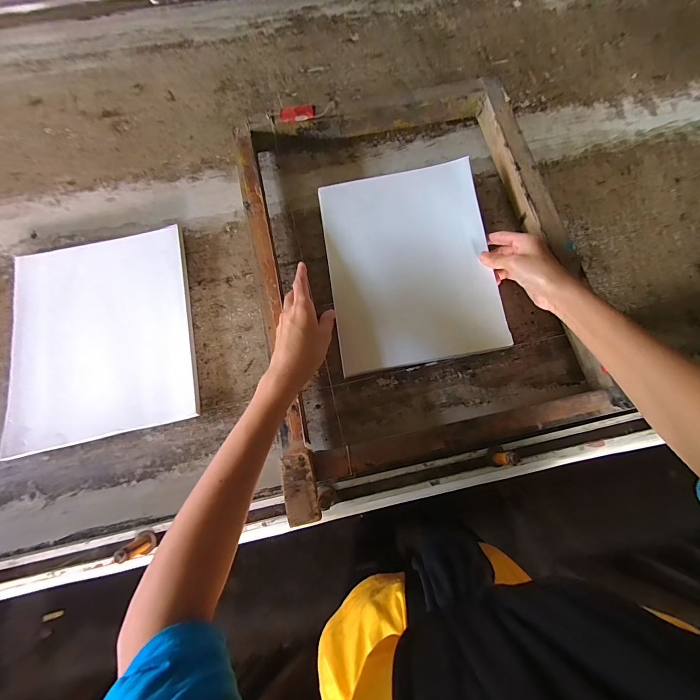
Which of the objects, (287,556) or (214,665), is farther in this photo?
(287,556)

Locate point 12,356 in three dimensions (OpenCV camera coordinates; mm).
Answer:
(-432, 8, 425)

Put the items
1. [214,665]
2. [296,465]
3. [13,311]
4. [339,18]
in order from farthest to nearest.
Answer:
[339,18] > [13,311] > [296,465] > [214,665]

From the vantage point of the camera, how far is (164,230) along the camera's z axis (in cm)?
46.5

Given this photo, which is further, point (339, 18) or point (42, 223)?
point (339, 18)

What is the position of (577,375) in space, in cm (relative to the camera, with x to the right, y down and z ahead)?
(29.0, 3.2, 42.3)

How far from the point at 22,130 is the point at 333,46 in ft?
1.732

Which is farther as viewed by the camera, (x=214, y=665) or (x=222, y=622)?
(x=222, y=622)

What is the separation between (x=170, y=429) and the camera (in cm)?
40.8

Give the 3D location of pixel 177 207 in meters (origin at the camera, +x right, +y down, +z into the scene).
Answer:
(-0.256, -0.211, 0.494)

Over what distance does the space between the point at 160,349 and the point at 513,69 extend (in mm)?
724

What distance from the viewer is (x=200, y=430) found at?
0.409 meters

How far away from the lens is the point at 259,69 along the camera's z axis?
567 mm

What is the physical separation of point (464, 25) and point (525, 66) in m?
0.141

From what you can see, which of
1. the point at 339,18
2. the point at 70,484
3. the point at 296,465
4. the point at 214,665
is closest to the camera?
the point at 214,665

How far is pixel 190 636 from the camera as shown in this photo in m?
0.217

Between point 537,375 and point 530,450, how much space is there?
102 millimetres

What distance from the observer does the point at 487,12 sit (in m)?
0.611

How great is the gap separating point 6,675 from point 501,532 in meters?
1.579

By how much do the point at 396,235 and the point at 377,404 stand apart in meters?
0.231

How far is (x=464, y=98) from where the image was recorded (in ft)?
1.623

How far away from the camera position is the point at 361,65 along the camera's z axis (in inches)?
22.48

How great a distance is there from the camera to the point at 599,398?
37.0cm
